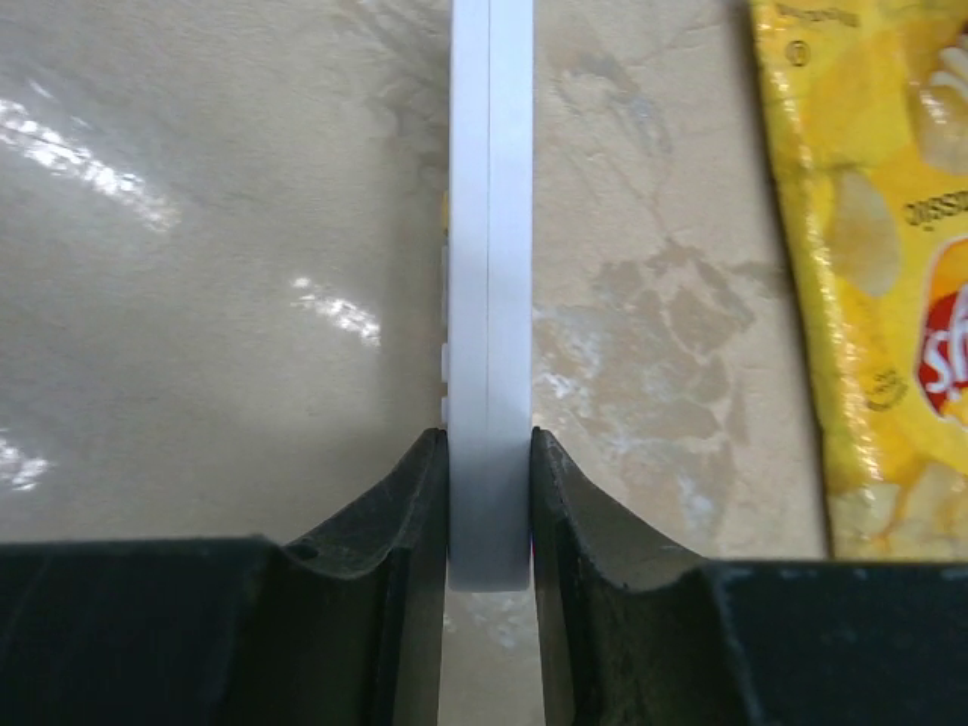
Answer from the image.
> How big is the gap between the gripper tips and the yellow chip bag seen at [865, 76] (inches)?
Around 8.3 in to the yellow chip bag seen at [865, 76].
